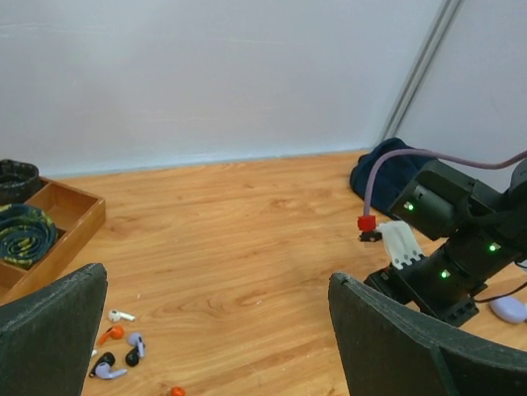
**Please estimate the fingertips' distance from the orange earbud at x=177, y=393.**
approximately 309 millimetres

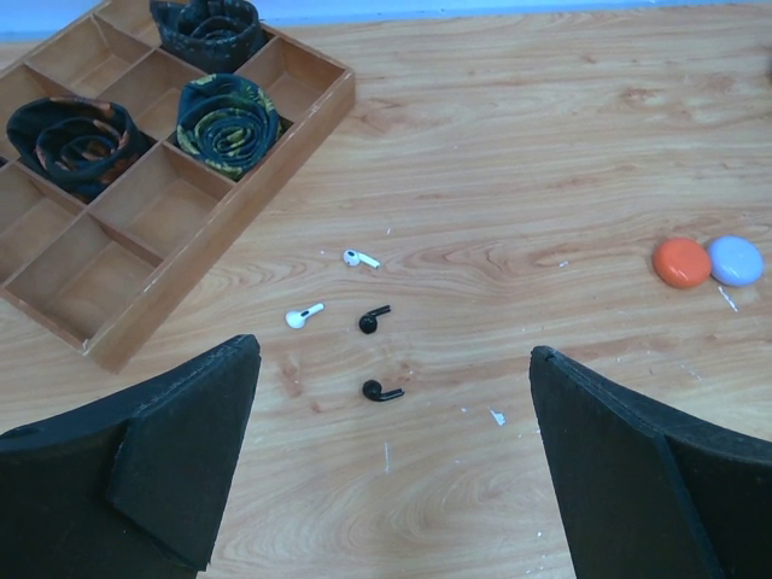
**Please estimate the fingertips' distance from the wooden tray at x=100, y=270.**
approximately 355 millimetres

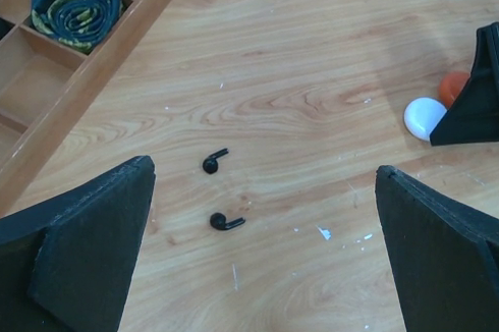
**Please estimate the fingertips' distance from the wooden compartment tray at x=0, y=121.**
approximately 351 millimetres

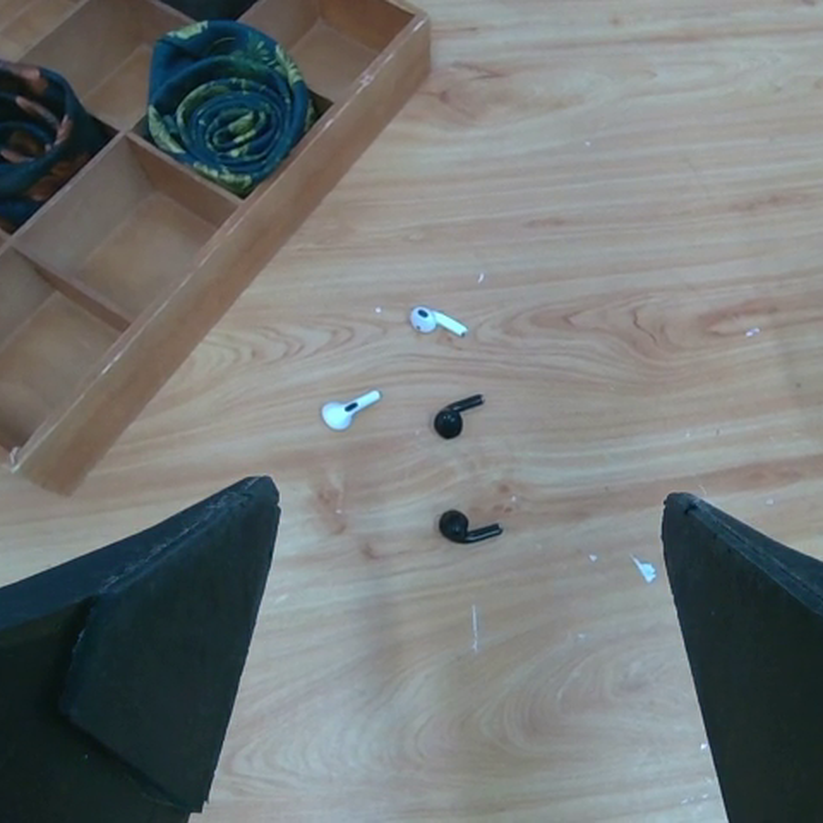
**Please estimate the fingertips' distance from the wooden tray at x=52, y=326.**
approximately 329 millimetres

